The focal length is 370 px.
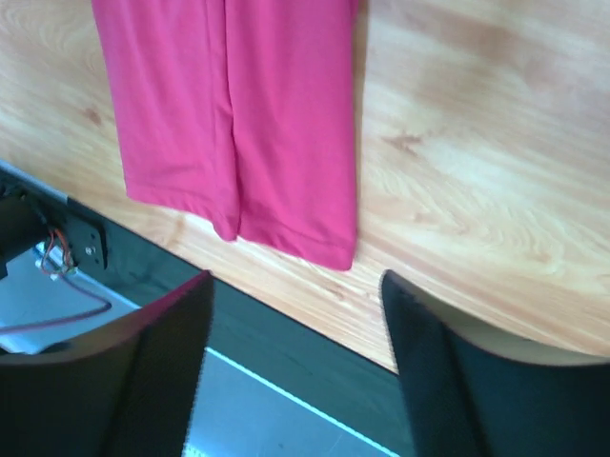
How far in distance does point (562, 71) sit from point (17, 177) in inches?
20.09

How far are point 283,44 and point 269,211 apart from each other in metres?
0.117

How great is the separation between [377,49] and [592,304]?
0.203 metres

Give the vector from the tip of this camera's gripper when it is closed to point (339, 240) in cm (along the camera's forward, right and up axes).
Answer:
(11.7, 2.9, 1.1)

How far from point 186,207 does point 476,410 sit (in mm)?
284

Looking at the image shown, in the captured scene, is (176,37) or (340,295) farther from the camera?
(340,295)

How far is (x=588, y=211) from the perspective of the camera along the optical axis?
199 mm

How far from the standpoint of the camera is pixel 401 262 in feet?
0.877

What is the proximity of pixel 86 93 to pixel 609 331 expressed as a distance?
421mm

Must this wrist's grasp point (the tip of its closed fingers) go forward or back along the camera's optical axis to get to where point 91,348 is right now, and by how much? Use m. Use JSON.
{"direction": "back", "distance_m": 0.078}

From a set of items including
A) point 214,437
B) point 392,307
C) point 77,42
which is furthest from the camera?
point 214,437

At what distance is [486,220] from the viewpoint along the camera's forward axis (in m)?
0.225

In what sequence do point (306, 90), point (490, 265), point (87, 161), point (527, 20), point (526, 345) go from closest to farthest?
point (526, 345) → point (527, 20) → point (306, 90) → point (490, 265) → point (87, 161)

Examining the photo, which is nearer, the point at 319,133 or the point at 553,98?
the point at 553,98

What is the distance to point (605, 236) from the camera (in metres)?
0.202

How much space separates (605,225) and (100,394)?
0.245 metres

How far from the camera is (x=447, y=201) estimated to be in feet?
0.750

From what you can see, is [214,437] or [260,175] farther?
[214,437]

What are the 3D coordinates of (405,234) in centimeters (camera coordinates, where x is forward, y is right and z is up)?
(25.3, 7.2, -0.5)

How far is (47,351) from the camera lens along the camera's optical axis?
0.231ft

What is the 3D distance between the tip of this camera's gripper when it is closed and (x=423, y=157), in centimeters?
12.0

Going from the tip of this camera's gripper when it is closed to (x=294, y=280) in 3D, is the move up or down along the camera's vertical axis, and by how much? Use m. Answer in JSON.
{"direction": "down", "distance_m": 0.027}

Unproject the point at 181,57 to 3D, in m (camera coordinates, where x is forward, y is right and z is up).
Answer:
(0.248, -0.081, 0.115)

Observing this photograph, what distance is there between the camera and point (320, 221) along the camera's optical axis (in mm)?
263

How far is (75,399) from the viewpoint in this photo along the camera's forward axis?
0.056 m

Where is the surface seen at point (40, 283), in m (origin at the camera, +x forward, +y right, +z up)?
(0.547, -0.390, -0.085)

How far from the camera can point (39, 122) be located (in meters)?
0.349
